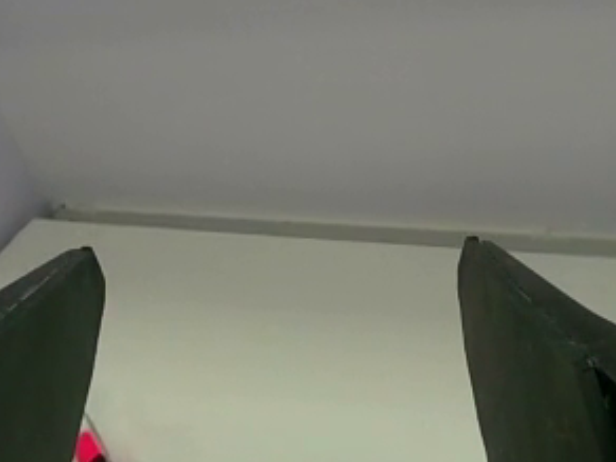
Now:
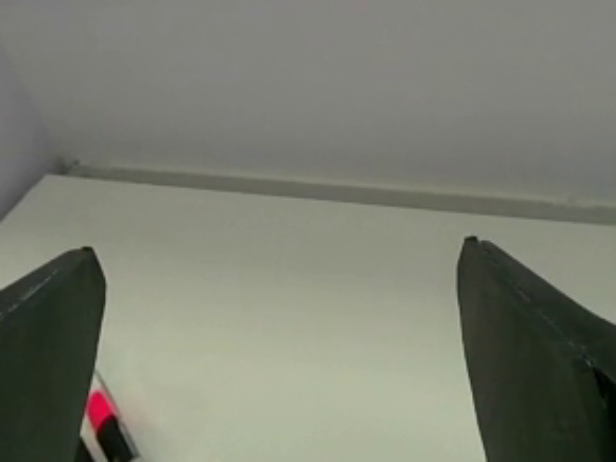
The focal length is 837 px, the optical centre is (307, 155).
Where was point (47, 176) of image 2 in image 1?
[34, 220]
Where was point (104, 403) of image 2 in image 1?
[92, 444]
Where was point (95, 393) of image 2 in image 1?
[84, 433]
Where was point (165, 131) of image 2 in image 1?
[150, 173]
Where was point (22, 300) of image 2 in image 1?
on the gripper
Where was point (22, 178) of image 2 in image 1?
[8, 222]
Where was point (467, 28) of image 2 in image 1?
[442, 66]
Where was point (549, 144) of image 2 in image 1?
[526, 177]
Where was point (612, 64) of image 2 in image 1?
[583, 98]
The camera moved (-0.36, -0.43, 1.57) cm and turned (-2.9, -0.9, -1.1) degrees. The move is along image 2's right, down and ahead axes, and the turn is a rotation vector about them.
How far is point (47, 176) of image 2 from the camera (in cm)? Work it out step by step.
Match in image 1: (34, 220)
Lens distortion: small
Corrected for the turn = (34, 220) rotated by (2.9, 0.9, 1.1) degrees = (48, 172)
Shift in y = 172 − 176 = -4 px, too small to triangulate
Estimated depth ≈ 99.5 cm
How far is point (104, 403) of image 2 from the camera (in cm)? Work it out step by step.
Match in image 1: (92, 444)
Lens distortion: small
Corrected for the turn = (92, 444) rotated by (2.9, 0.9, 1.1) degrees = (104, 392)
Shift in y = 392 − 403 = -11 px
Pixels from centre = 392 − 155 = 237 px
Depth = (focal length × move down − pixels from centre × move ahead) ÷ shift = (837 × (-0.43) − 237 × 1.57) ÷ (-11) = (-359.91 − 372.09) ÷ (-11) = -732 ÷ (-11) = 66.5 cm
